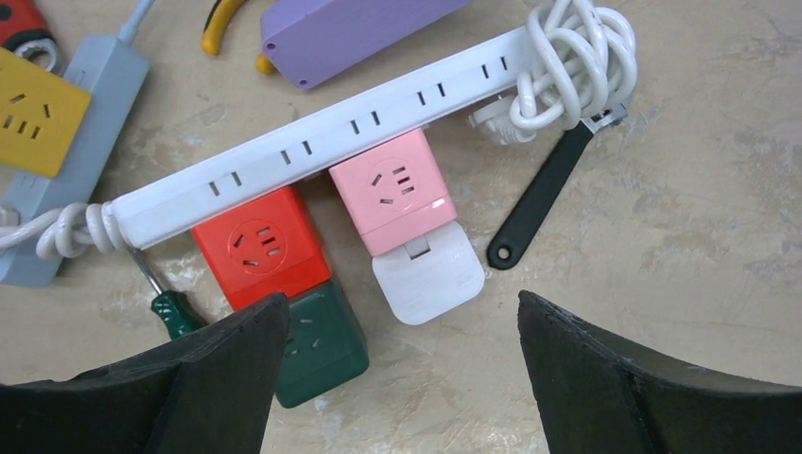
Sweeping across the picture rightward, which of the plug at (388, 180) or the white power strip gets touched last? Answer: the plug
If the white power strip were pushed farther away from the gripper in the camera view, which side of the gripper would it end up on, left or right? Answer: left
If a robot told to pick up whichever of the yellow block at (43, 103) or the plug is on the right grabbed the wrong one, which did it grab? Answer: the yellow block
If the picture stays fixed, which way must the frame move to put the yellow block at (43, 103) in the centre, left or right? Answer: left
